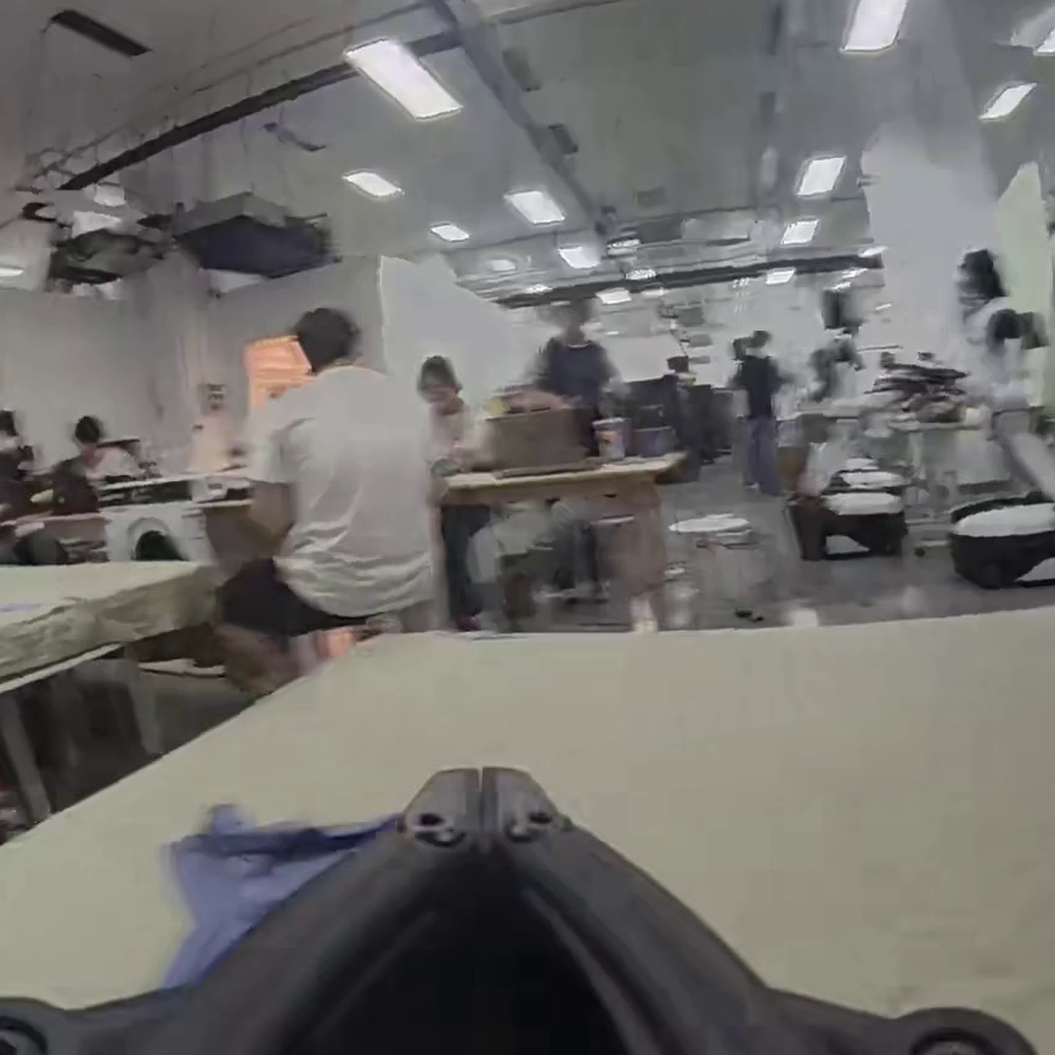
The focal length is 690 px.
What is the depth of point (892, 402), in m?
3.38
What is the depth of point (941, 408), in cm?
328.5
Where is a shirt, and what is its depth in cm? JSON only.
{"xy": [347, 439], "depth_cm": 168.4}
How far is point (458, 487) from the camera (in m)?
2.21
